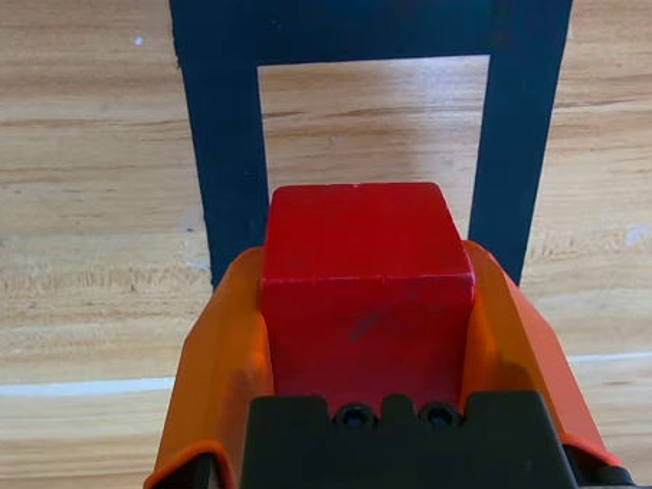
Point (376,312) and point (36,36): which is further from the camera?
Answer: Point (36,36).
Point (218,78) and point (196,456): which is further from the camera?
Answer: Point (218,78).
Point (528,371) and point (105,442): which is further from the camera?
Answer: Point (105,442).
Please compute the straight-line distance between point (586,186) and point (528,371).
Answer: About 9.9 cm.
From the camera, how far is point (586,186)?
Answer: About 17.2 cm.
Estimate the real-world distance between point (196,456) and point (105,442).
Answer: About 15.6 cm.
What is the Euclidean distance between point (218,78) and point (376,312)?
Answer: About 8.1 cm.
